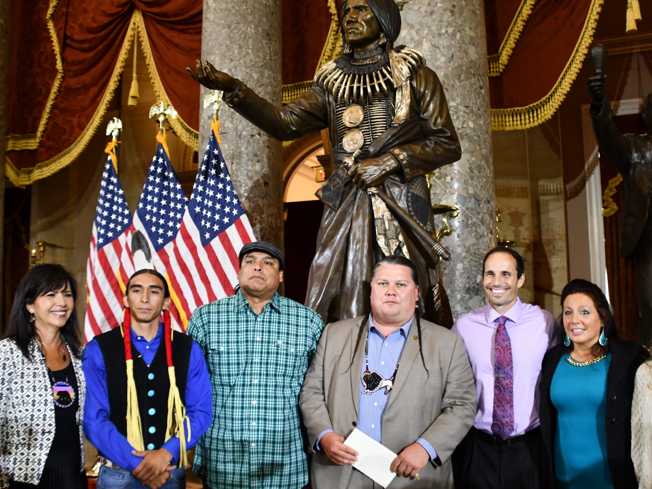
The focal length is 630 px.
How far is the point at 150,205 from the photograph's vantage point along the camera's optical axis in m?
4.42

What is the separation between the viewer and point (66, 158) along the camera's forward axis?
7294 millimetres

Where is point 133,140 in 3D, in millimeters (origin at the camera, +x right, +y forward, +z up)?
(-2983, 9940, 1612)

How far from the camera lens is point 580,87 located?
26.3 ft

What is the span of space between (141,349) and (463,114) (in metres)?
2.77

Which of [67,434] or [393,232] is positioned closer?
[67,434]

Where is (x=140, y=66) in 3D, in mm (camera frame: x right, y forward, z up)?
(-3127, 10819, 2990)

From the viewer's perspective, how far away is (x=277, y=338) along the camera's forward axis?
251cm

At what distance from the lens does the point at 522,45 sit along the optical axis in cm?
572

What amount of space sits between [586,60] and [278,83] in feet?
13.4

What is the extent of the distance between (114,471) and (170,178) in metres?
2.59

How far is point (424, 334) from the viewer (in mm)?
2407

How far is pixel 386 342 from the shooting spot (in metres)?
2.41

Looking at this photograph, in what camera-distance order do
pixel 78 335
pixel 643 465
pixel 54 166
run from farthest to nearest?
pixel 54 166, pixel 78 335, pixel 643 465

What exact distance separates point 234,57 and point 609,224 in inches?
215

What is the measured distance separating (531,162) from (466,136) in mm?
3943

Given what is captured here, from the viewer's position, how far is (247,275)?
2580 mm

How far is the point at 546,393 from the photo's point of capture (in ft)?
7.80

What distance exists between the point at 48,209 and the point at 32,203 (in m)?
0.27

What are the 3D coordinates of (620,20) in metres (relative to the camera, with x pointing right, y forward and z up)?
(3.73, 7.94, 2.84)

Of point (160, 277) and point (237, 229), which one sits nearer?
point (160, 277)

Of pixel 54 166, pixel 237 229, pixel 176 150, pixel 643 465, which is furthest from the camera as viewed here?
pixel 176 150

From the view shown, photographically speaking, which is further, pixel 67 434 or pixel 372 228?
pixel 372 228
